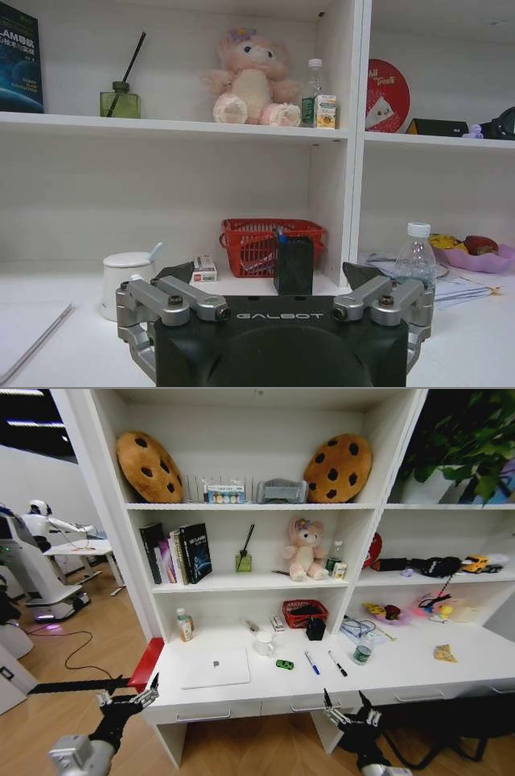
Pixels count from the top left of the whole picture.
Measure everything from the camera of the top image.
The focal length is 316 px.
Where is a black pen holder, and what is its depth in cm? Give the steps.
Location: (293, 264)
Opposite edges: (275, 264), (313, 266)
Size in pixels = √((313 - 275)² + (266 - 264)²) = 38 px
Physical size ≈ 7.6 cm
Depth = focal length · physical size / size in pixels = 316 · 7.6 / 38 = 63.2 cm
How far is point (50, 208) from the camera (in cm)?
80.7
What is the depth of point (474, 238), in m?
0.92
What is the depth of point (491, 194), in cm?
100.8
